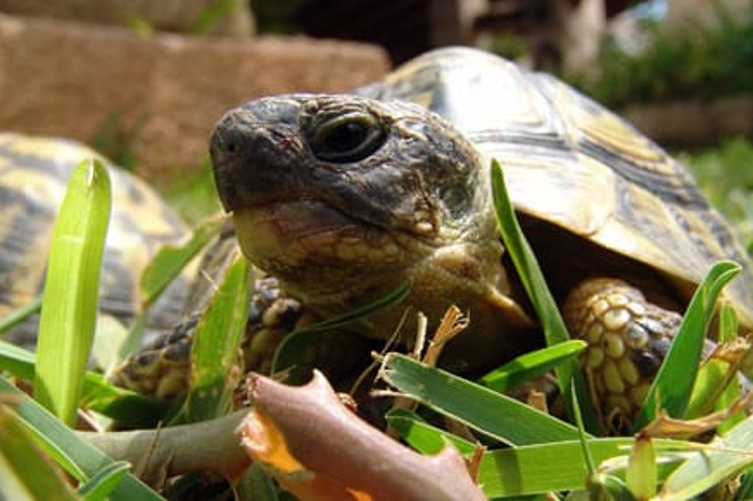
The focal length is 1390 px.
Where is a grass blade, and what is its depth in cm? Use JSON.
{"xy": [539, 296], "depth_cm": 22.1}
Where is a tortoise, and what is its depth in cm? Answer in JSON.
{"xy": [441, 215], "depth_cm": 22.5}
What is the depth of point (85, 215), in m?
0.227
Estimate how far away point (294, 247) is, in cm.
21.2
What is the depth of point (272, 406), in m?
0.175
